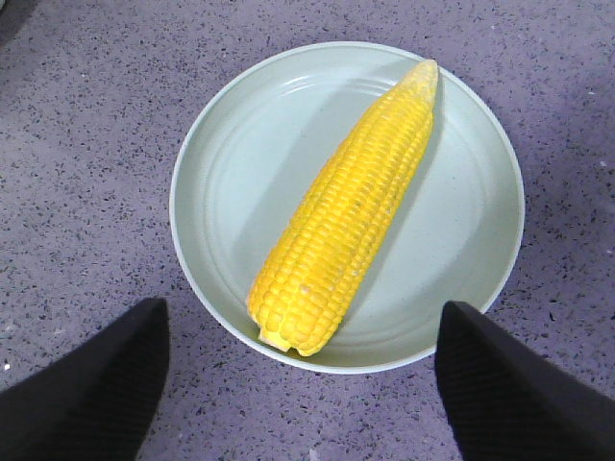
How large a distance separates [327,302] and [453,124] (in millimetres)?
137

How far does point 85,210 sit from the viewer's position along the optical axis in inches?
11.50

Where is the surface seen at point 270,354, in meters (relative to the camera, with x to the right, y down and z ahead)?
(-0.018, 0.069, 0.235)

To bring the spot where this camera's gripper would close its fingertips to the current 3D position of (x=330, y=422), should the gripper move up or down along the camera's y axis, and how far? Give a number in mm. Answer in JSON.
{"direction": "down", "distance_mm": 78}

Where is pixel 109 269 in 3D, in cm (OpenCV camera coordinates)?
(-11.5, 3.2, 28.0)

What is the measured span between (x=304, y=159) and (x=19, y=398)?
23.0 centimetres

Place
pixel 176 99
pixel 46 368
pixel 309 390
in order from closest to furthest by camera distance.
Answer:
pixel 46 368 → pixel 309 390 → pixel 176 99

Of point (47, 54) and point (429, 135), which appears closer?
point (429, 135)

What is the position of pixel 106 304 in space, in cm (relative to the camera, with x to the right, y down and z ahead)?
(-11.4, 5.2, 27.4)

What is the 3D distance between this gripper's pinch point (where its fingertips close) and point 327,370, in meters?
0.120

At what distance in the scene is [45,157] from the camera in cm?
30.6

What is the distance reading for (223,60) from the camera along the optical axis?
1.059 feet

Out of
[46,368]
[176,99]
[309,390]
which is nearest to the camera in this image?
[46,368]

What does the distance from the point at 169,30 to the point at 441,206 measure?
0.722 feet

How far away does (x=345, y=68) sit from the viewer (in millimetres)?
299

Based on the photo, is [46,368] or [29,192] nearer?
[46,368]

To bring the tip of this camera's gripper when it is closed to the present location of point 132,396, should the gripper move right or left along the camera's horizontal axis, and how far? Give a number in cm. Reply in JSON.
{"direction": "left", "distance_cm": 3.5}

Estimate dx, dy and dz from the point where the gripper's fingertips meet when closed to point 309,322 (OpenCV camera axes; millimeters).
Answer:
(1, 20, 100)

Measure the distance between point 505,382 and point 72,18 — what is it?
0.368m

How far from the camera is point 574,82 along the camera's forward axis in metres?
0.303

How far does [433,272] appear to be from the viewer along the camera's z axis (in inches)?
10.41

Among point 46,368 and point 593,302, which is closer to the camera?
point 46,368

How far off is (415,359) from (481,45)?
21.0 centimetres

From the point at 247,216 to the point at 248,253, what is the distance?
22 millimetres

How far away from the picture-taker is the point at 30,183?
300 mm

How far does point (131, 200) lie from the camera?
0.293 meters

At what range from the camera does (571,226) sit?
10.75 inches
